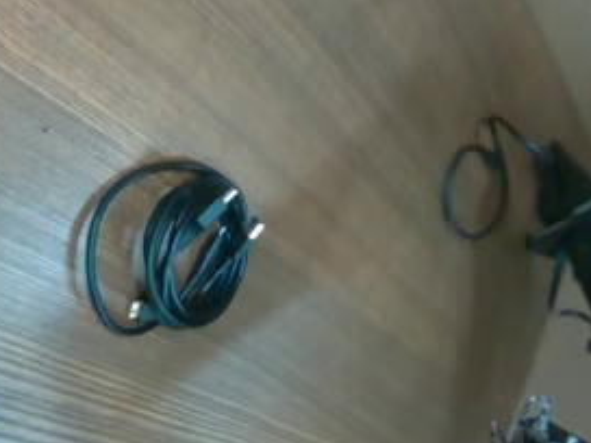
What's the depth to the surface at (x=161, y=207) in metres? A rough figure will do. Reply in plain English.
Answer: Depth: 0.43 m.
I want to know how far the surface at (x=142, y=16) is from the camera. (Unit: metres) A rough figure will do. Reply in plain English.
Answer: Approximately 0.41 m.
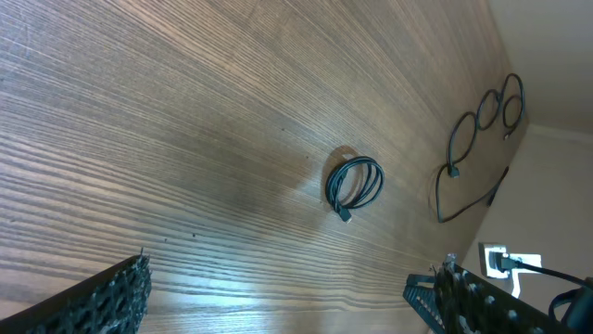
What's the depth to the surface at (x=521, y=31) in metres? A rough figure will do. Reply in plain English.
Answer: Depth: 0.59 m.
I want to know how far the surface at (x=184, y=63) is from the camera. (Unit: metres) A rough figure will do. Reply in plain English.
Answer: Approximately 0.27 m.
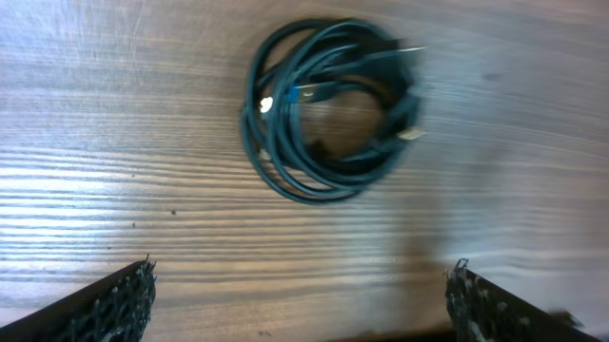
What's the depth to the surface at (x=32, y=278) in metres? A rough figure will do. Reply in plain English.
Answer: Depth: 0.23 m.
I want to know how far the surface at (x=382, y=59) is from the camera. (Unit: metres) A rough figure will do. Reply in plain English.
Answer: Approximately 0.20 m.
